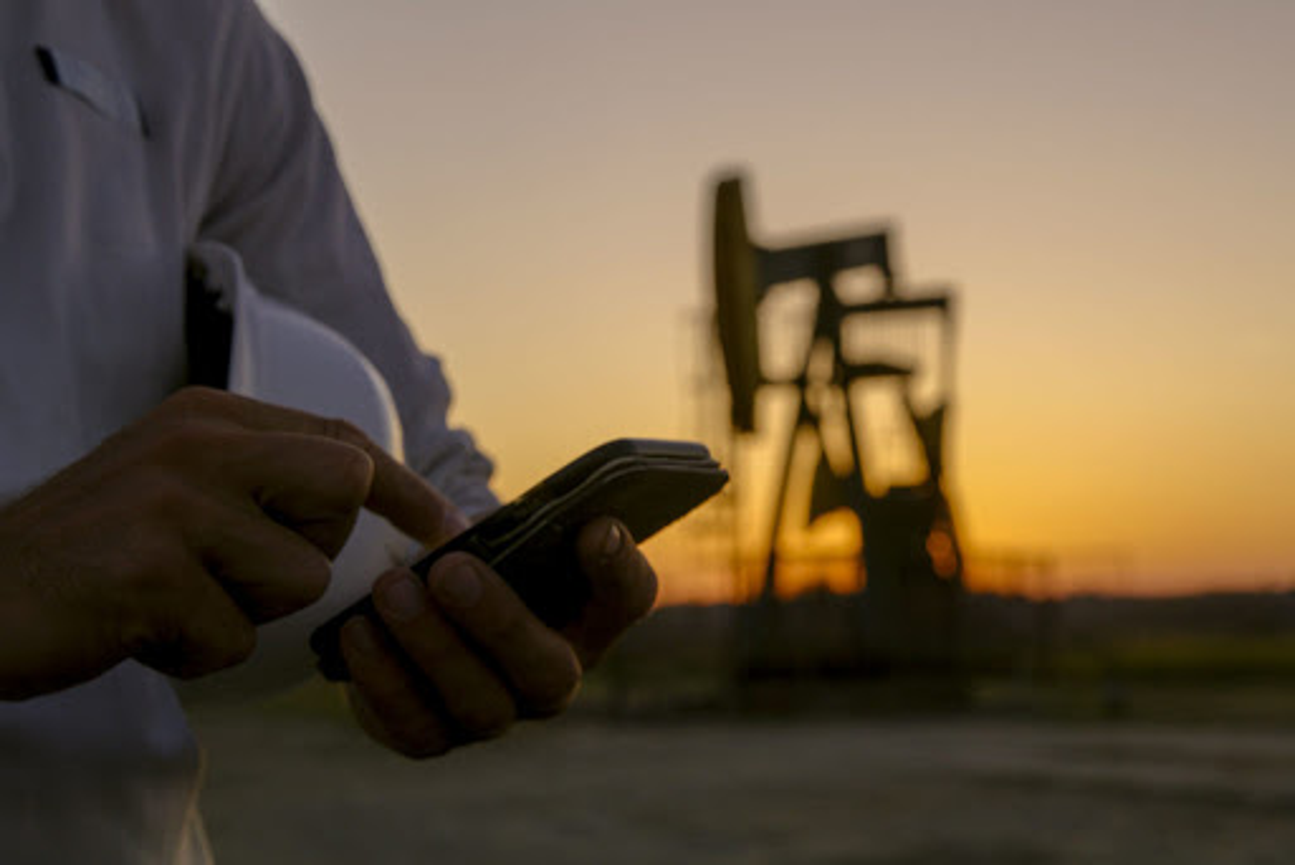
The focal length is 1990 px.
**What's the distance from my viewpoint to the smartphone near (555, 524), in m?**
Estimated at 0.766 m.

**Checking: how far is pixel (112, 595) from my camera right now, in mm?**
Roughly 635 mm.

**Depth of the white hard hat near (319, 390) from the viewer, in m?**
About 0.909 m.

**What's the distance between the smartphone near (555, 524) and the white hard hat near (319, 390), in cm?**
Somewhere around 19.1 cm.

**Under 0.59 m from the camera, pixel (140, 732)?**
No.

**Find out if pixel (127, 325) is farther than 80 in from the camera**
No.

